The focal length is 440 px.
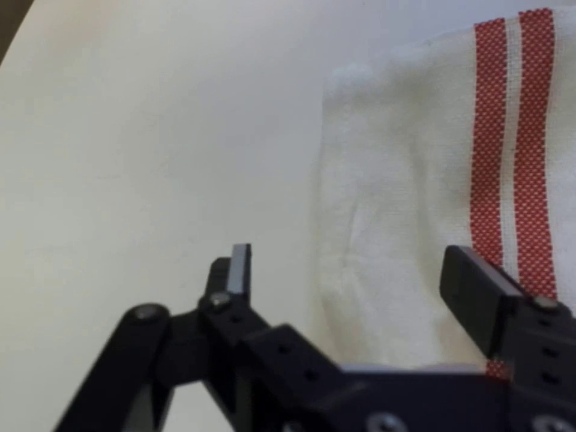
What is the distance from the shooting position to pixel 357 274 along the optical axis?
202 millimetres

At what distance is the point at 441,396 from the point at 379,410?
0.075ft

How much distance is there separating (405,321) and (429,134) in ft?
0.261

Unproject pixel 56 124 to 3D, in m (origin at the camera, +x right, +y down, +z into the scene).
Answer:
(-0.169, -0.067, 0.313)

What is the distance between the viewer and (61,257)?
0.949ft

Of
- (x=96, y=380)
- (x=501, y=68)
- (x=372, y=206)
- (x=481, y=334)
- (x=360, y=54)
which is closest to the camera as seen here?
(x=96, y=380)

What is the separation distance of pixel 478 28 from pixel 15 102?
0.327 m

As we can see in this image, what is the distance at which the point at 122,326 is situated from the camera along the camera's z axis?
4.12 inches

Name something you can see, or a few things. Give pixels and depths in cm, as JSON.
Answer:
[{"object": "white towel", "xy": [390, 198], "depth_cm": 20.1}]

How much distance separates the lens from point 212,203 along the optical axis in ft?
0.831

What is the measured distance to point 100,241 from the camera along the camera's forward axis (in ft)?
0.916

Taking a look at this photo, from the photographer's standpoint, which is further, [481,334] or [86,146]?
[86,146]

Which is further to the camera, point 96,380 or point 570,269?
point 570,269

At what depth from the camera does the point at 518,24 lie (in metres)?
0.167

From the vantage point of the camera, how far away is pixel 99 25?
31.4 cm

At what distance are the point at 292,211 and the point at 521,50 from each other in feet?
0.401

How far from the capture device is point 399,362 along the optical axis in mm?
182

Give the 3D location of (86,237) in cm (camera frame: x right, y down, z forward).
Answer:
(-13.3, 1.4, 28.4)
